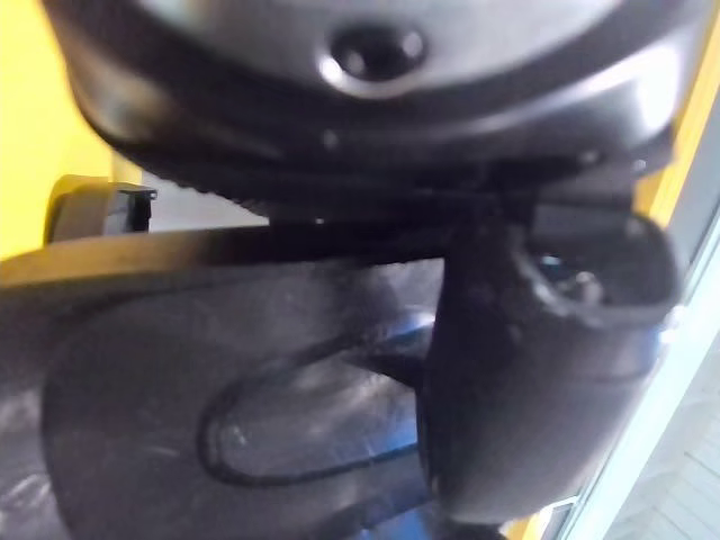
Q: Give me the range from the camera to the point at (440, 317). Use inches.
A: Roughly 2.2 inches
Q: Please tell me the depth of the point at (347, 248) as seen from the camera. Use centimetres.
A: Roughly 6.2 centimetres
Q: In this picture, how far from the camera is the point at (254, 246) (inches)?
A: Roughly 2.4 inches
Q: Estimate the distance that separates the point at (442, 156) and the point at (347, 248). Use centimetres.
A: Roughly 2.3 centimetres
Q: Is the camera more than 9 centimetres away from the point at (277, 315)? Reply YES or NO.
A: NO
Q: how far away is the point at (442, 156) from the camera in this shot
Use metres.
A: Roughly 0.052 metres
